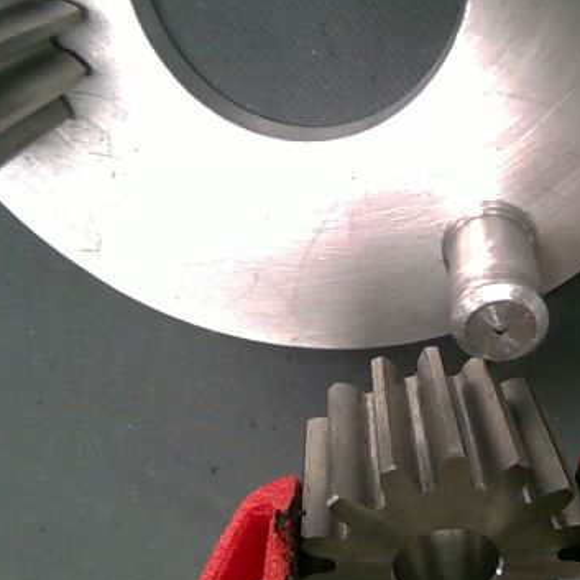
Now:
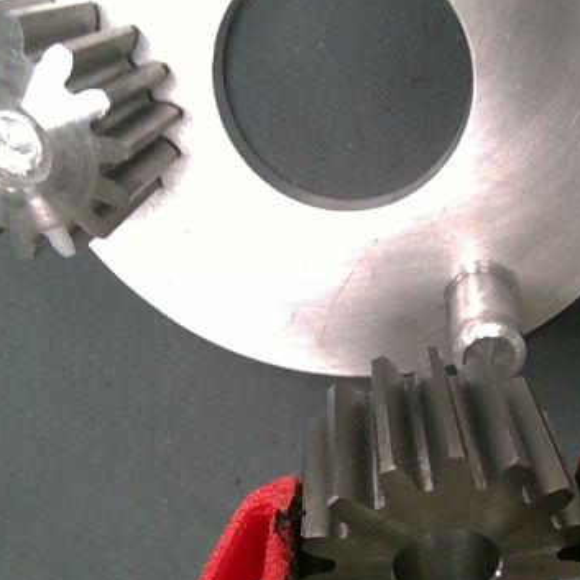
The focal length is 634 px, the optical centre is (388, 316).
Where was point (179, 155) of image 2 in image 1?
[90, 72]
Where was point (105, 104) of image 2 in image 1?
out of view
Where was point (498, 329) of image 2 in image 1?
[510, 290]
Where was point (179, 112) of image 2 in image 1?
[82, 11]
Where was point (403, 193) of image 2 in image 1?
[385, 114]
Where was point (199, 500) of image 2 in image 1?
[173, 490]
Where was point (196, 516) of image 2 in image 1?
[171, 507]
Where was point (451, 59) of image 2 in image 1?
out of view
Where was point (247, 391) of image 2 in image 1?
[214, 368]
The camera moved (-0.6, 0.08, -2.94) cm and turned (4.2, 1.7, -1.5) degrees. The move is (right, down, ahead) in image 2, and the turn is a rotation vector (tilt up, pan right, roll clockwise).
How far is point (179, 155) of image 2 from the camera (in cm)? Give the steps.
Match in image 1: (90, 72)
Lens distortion: small
Without the rotation = (90, 72) rotated by (-4.2, -1.7, 1.5) degrees = (81, 113)
Parallax in x = 81 - 179 = -98 px
Pixels from centre = 81 - 388 = -307 px
Depth = (focal length * move right - pixels from centre * move ahead) / parallax = (634 * (-0.6) - (-307) * (-2.94)) / (-98) = (-380.4 - 902.58) / (-98) = -1282.98 / (-98) = 13.1 cm
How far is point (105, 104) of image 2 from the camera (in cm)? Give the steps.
Match in image 1: out of view, so can't triangulate
Estimated depth ≈ 9.9 cm
